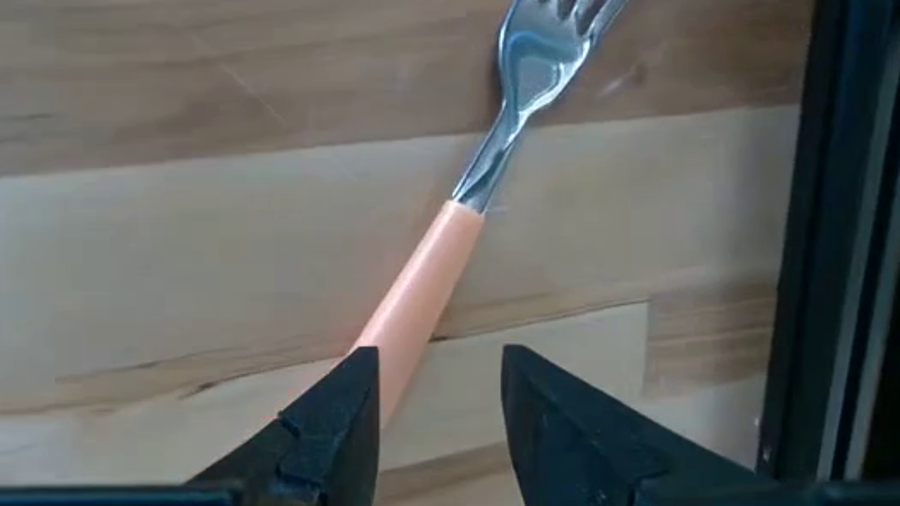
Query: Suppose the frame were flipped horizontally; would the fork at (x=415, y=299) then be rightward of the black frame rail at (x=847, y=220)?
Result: yes
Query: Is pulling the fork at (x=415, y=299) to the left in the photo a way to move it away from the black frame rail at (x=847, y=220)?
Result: yes
